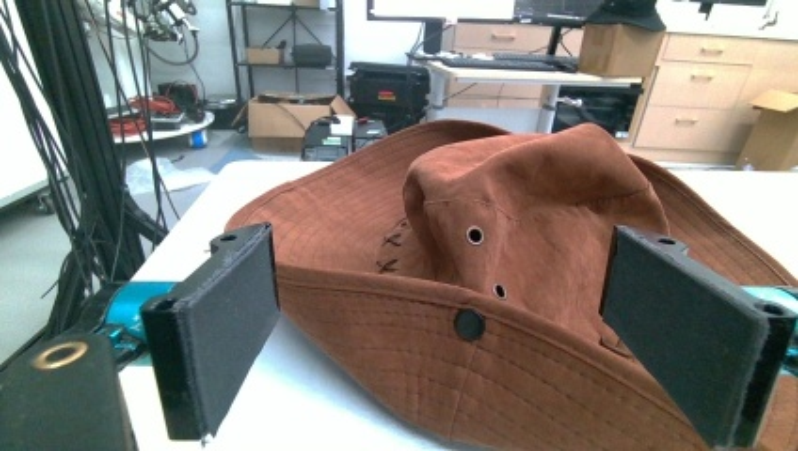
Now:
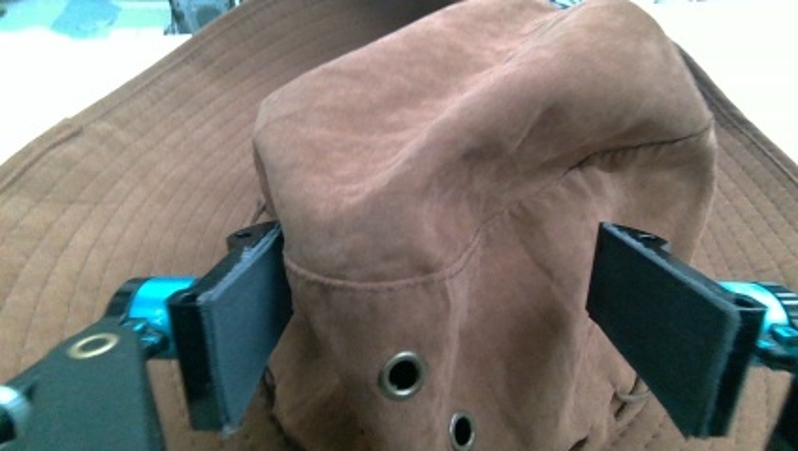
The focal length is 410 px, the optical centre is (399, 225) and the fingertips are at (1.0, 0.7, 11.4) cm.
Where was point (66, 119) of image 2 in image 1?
[288, 181]
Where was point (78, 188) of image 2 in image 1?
[290, 214]
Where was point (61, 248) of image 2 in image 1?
[281, 238]
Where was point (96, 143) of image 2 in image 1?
[300, 196]
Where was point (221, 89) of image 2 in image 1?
[366, 181]
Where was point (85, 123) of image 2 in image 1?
[297, 185]
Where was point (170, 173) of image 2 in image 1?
[334, 218]
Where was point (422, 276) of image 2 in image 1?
[486, 202]
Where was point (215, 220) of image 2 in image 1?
[358, 245]
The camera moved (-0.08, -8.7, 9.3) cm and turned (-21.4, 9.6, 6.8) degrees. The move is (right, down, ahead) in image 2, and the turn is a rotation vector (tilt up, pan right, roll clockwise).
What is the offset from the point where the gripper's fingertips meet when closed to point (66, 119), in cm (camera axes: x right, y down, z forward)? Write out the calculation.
In image 1: (288, 181)
Lens distortion: small
With the camera's turn undone = (288, 181) rotated by (21.4, -9.6, -6.8) degrees = (175, 24)
Parallax in x = 175 - 66 = 109 px
Pixels from centre = 175 - 399 = -224 px
Depth = (focal length · move right - pixels from centre · move ahead) / parallax = (410 · (-0.08) - (-224) · 9.3) / 109 = (-32.8 - (-2083.2)) / 109 = 2050.4 / 109 = 18.8 cm
Right of the camera = (x - centre x) · depth / focal length = (66 - 399) · 18.8 / 410 = -15.3 cm
Down from the camera = (y - centre y) · depth / focal length = (119 - 225) · 18.8 / 410 = -4.9 cm
From the fingertips = (right, down, depth) - fingertips = (-15.3, -4.9, 18.8) - (1.0, 0.7, 11.4) = (-16.3, -5.6, 7.4) cm
Is that point where the fingertips would close? no
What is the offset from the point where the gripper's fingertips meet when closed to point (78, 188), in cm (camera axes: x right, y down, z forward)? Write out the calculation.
In image 1: (290, 214)
Lens distortion: small
With the camera's turn undone = (290, 214) rotated by (21.4, -9.6, -6.8) degrees = (188, 65)
Parallax in y = 65 - 188 = -123 px
Pixels from centre = 65 - 225 = -160 px
Depth = (focal length · move down - pixels from centre · move ahead) / parallax = (410 · (-8.7) - (-160) · 9.3) / (-123) = (-3567 - (-1488)) / (-123) = -2079 / (-123) = 16.9 cm
Right of the camera ≈ -13.4 cm
Down from the camera ≈ -1.5 cm
From the fingertips = (right, down, depth) - fingertips = (-13.4, -1.5, 16.9) - (1.0, 0.7, 11.4) = (-14.4, -2.2, 5.5) cm
Is that point where the fingertips would close? no
